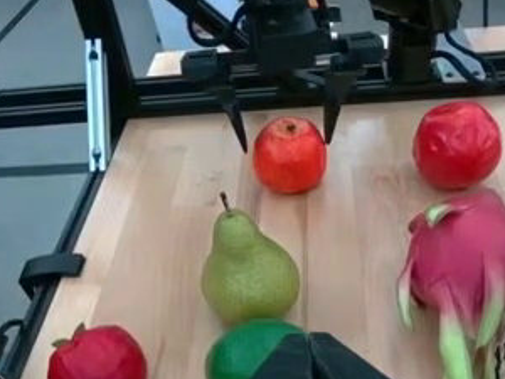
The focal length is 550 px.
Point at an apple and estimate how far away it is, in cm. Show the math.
Position in the image: (288, 145)
Opposite edges: (289, 117), (289, 192)
Apparent size = 192 - 117 = 75 px
Actual size ≈ 7.3 cm
Distance from the camera = focal length × actual size / apparent size = 550 × 7.3 / 75 = 53.5 cm
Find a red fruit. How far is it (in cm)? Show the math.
Position in the image: (457, 138)
Opposite edges: (413, 145), (500, 145)
Apparent size = 500 - 413 = 87 px
Actual size ≈ 7.7 cm
Distance from the camera = focal length × actual size / apparent size = 550 × 7.7 / 87 = 48.7 cm
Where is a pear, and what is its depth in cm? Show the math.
Position in the image: (251, 280)
Opposite edges: (207, 301), (268, 238)
Apparent size = √((268 - 207)² + (301 - 238)²) = 88 px
Actual size ≈ 6.8 cm
Distance from the camera = focal length × actual size / apparent size = 550 × 6.8 / 88 = 42.5 cm
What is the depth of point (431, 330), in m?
0.42
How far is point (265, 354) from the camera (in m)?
0.36
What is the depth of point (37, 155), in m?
2.14
